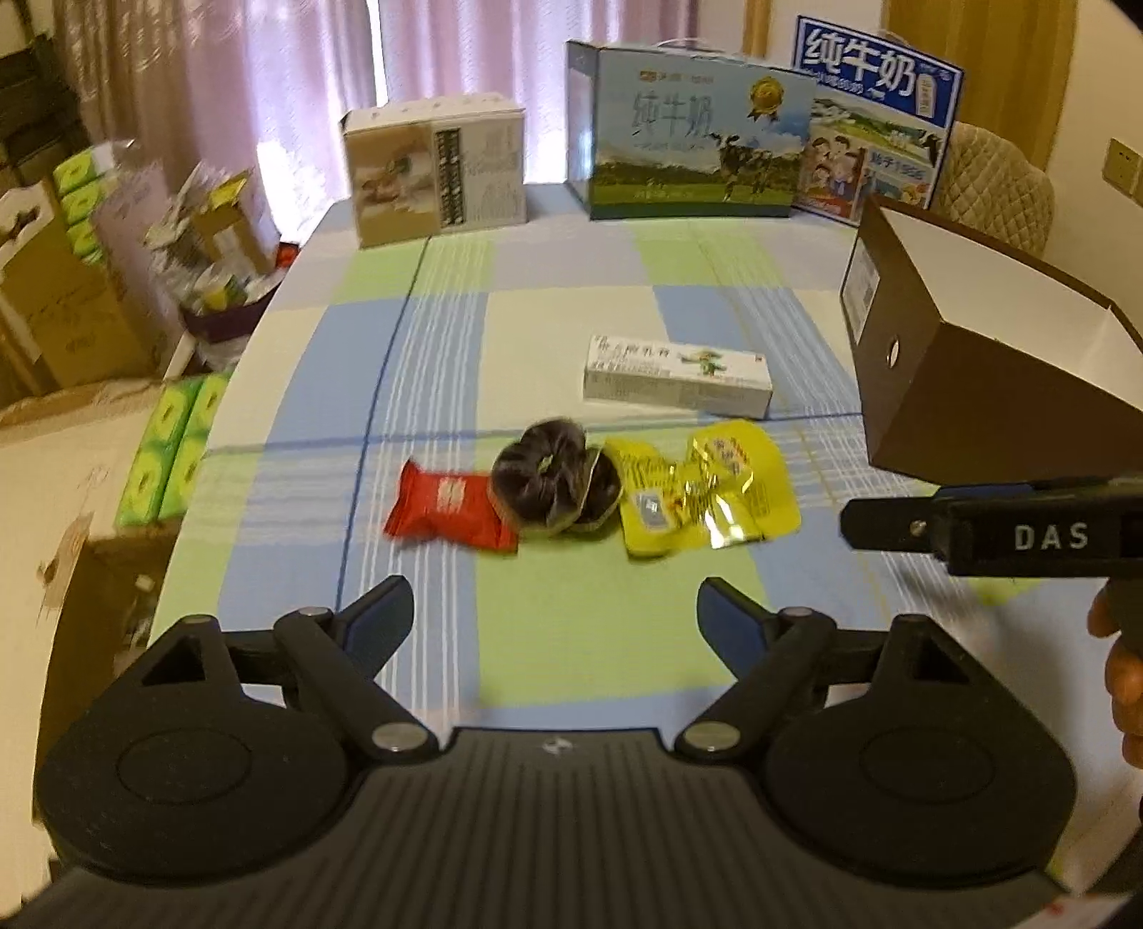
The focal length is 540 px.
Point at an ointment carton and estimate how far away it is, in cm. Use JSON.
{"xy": [679, 376], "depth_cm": 33.7}
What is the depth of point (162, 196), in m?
0.853
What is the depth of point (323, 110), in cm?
112.9
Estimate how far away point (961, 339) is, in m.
0.233
